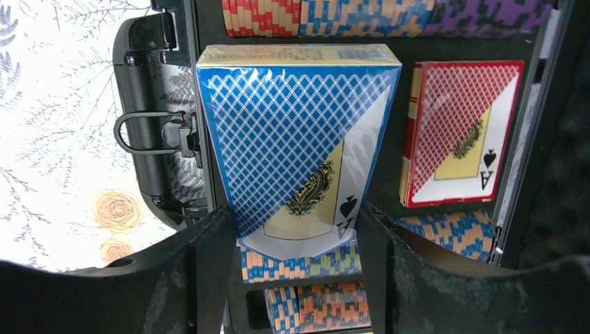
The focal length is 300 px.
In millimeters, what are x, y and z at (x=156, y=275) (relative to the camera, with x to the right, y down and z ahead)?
(-31, 23, 66)

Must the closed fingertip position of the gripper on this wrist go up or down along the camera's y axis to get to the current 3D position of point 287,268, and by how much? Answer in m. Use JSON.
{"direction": "down", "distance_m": 0.044}

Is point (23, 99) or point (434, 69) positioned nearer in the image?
point (434, 69)

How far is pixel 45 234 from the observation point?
236 mm

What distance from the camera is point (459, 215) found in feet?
0.697

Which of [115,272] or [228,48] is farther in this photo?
[228,48]

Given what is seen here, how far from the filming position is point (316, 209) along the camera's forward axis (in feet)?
0.410

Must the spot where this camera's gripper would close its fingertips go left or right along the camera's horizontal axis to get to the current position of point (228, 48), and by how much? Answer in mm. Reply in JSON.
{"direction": "left", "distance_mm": 22}

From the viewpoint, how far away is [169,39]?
0.524 feet

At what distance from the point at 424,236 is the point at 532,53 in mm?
129

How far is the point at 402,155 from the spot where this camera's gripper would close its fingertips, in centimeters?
8.6

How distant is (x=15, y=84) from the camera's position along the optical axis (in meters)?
0.198

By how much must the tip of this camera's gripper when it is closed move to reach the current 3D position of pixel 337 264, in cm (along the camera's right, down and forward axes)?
(2.6, 4.3, 4.6)

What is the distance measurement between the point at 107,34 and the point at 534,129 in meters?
0.285

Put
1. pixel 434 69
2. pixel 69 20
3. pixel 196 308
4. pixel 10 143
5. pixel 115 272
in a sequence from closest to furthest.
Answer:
pixel 115 272
pixel 196 308
pixel 434 69
pixel 69 20
pixel 10 143

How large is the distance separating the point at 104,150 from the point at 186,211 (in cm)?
8.5

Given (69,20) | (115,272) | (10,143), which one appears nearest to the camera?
(115,272)

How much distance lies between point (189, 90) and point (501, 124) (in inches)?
8.16

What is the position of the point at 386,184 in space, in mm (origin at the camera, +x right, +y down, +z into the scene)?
(58, 9, 198)

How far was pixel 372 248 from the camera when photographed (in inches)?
4.53

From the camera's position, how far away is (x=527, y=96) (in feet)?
0.619

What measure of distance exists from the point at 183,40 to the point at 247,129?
8.9 centimetres

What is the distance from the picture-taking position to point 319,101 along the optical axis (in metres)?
0.097

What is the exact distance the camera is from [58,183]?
8.80 inches

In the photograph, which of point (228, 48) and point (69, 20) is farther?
point (69, 20)

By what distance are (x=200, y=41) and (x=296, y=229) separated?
0.108 meters

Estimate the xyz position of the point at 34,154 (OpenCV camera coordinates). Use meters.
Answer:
(-0.190, -0.011, 0.214)
